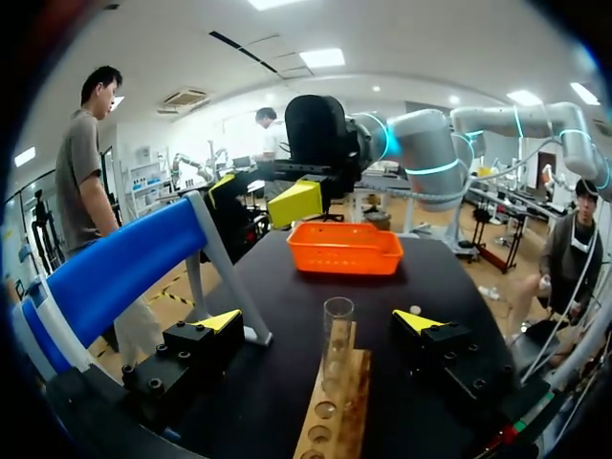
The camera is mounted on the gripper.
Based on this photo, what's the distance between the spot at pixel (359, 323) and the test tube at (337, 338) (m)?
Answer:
Approximately 0.251 m
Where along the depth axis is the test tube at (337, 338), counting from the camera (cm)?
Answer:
Approximately 14.4 cm
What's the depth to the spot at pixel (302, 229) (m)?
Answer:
Approximately 0.620 m
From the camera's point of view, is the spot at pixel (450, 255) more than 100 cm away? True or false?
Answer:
False
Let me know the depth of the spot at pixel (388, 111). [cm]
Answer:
Approximately 416.7 cm
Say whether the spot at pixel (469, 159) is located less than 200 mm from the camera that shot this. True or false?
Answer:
False
